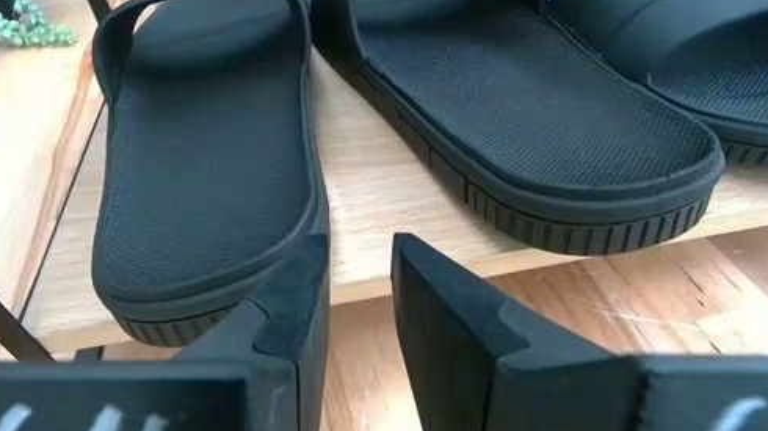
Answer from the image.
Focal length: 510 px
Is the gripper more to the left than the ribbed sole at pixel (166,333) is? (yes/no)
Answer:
no
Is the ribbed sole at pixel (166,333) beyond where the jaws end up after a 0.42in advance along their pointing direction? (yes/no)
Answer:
yes
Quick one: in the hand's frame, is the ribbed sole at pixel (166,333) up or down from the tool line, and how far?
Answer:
1.6in down
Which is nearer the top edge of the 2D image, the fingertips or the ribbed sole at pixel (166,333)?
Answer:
the fingertips
